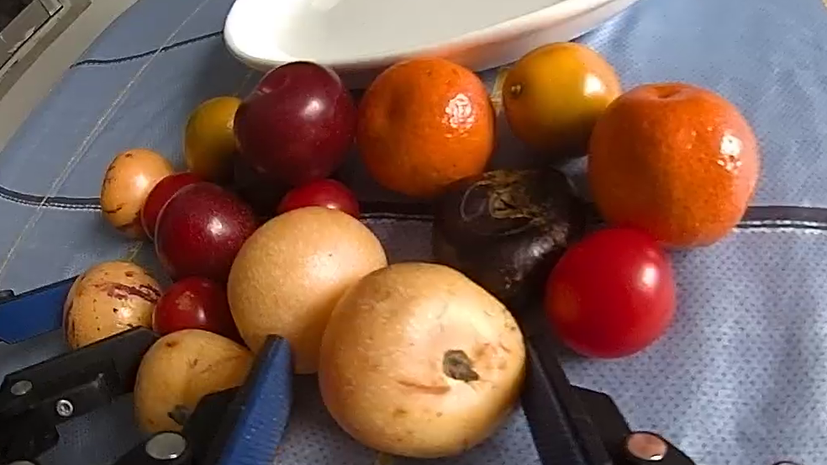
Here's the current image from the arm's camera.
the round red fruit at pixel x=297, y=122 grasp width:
4 cm
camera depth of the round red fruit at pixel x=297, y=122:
15 cm
